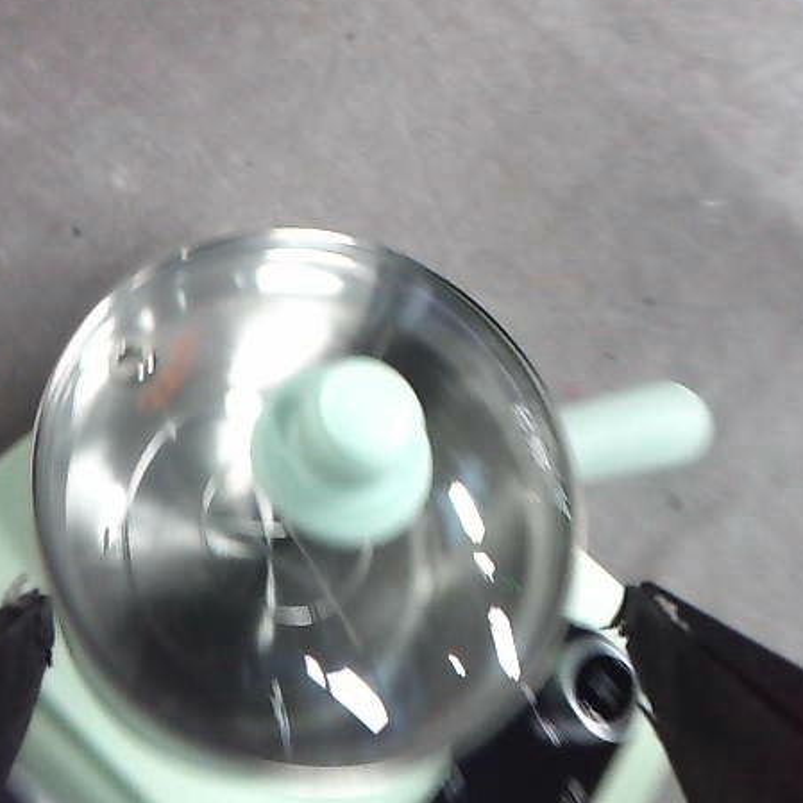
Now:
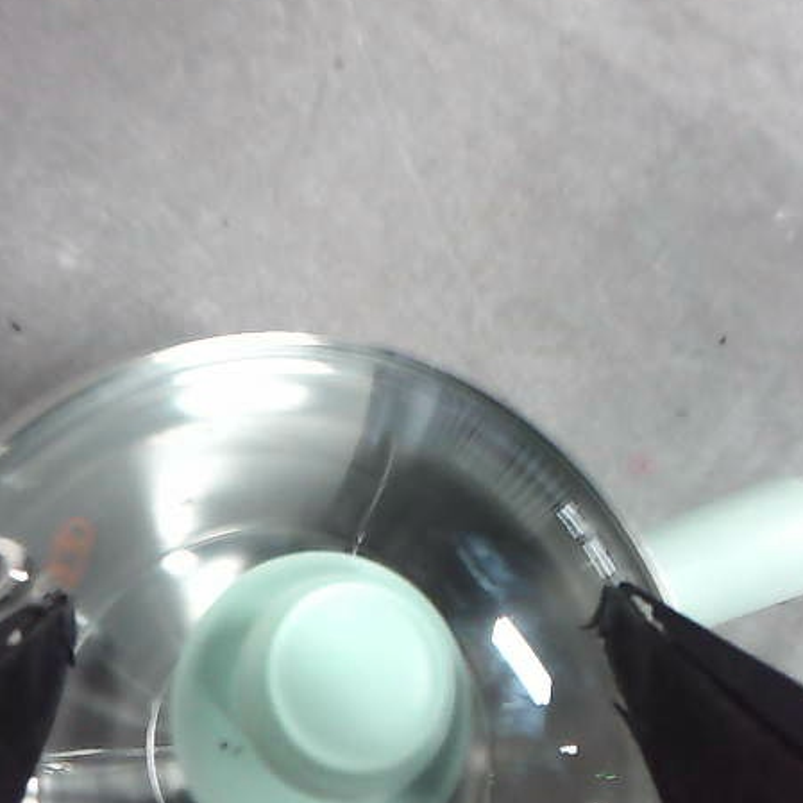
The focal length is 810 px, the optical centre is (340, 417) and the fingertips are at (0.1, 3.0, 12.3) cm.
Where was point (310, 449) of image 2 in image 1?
[330, 326]
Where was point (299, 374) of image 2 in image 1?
[331, 265]
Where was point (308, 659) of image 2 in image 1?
[343, 399]
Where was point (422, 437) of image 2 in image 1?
[412, 321]
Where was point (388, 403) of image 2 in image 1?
[388, 293]
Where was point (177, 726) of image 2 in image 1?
[251, 451]
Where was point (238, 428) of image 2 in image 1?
[284, 302]
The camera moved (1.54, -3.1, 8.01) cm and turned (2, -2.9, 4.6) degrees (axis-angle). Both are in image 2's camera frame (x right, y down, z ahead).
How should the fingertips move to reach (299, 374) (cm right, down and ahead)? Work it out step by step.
Same point in image 1: (331, 265)
Lens distortion: small
Corrected for the turn = (331, 265) rotated by (-2, 2.9, -4.6) degrees = (361, 294)
Parallax in y = 294 - 374 = -80 px
Pixels from centre = 294 - 417 = -123 px
Depth = (focal length * move down - pixels from centre * move ahead) / parallax = (810 * (-3.1) - (-123) * 8.01) / (-80) = (-2511 - (-985.23)) / (-80) = -1525.77 / (-80) = 19.1 cm
Right of the camera = (x - centre x) * depth / focal length = (299 - 340) * 19.1 / 810 = -1.0 cm
Down from the camera = (y - centre y) * depth / focal length = (374 - 417) * 19.1 / 810 = -1.0 cm
From the fingertips = (right, down, depth) - fingertips = (-1.0, -1.0, 19.1) - (0.1, 3.0, 12.3) = (-1.1, -4.0, 6.8) cm
Between the fingers? no
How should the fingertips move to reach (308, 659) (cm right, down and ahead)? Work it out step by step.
Same point in image 1: (343, 399)
Lens distortion: small
Corrected for the turn = (343, 399) rotated by (-2, 2.9, -4.6) degrees = (384, 425)
Parallax in y = 425 - 659 = -234 px
Pixels from centre = 425 - 417 = 8 px
Depth = (focal length * move down - pixels from centre * move ahead) / parallax = (810 * (-3.1) - 8 * 8.01) / (-234) = (-2511 - 64.08) / (-234) = -2575.08 / (-234) = 11.0 cm
Right of the camera = (x - centre x) * depth / focal length = (308 - 340) * 11.0 / 810 = -0.4 cm
Down from the camera = (y - centre y) * depth / focal length = (659 - 417) * 11.0 / 810 = 3.3 cm
From the fingertips = (right, down, depth) - fingertips = (-0.4, 3.3, 11.0) - (0.1, 3.0, 12.3) = (-0.5, 0.3, -1.3) cm
Between the fingers? yes
